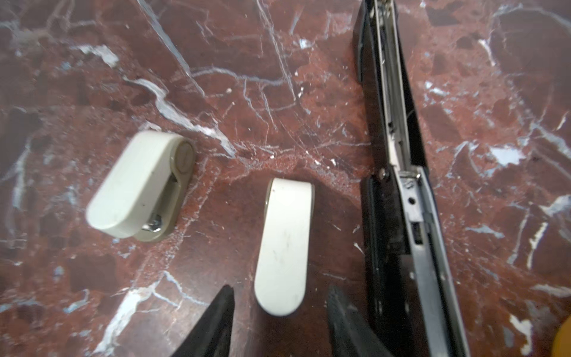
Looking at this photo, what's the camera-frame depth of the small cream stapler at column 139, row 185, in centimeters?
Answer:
It's about 10.6 cm away.
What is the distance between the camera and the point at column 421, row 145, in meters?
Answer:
About 0.117 m from the camera.
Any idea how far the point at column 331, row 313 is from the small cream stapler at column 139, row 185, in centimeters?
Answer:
Around 11.2 cm, point to point.
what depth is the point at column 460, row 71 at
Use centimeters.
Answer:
I'd say 16.4 cm.
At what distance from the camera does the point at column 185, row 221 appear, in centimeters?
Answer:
13.6 cm, roughly.
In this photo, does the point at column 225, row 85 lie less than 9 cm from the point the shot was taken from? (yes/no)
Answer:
No.
